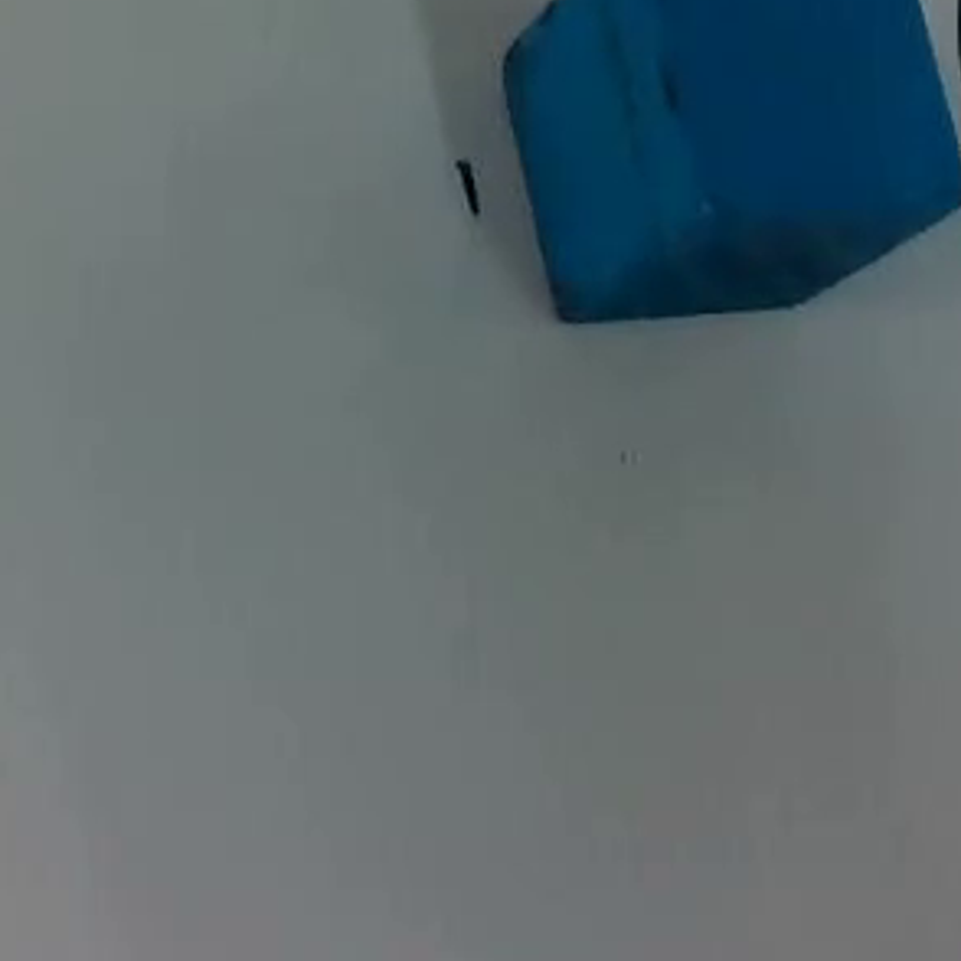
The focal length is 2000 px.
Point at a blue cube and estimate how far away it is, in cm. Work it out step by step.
Position in the image: (740, 109)
Endpoints: (516, 155), (937, 59)
Apparent size = √((937 - 516)² + (155 - 59)²) = 432 px
True size ≈ 7.2 cm
Depth = focal length × true size / apparent size = 2000 × 7.2 / 432 = 33.3 cm
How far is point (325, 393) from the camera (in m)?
0.33
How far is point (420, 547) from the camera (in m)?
0.33
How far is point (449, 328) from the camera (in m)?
0.34
